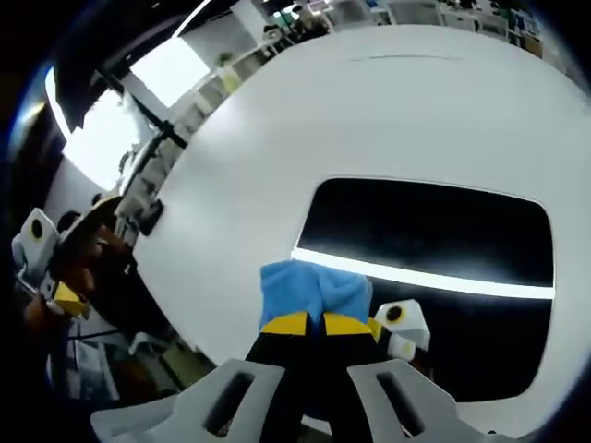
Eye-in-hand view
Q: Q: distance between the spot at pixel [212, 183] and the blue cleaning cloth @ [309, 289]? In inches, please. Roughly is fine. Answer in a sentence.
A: The 3D distance between the spot at pixel [212, 183] and the blue cleaning cloth @ [309, 289] comes to 10 inches.
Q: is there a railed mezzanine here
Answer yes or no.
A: No.
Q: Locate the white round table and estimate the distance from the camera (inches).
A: [305, 137], 9 inches
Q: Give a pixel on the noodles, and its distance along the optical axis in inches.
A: I can't tell, because I don't see any noodles.
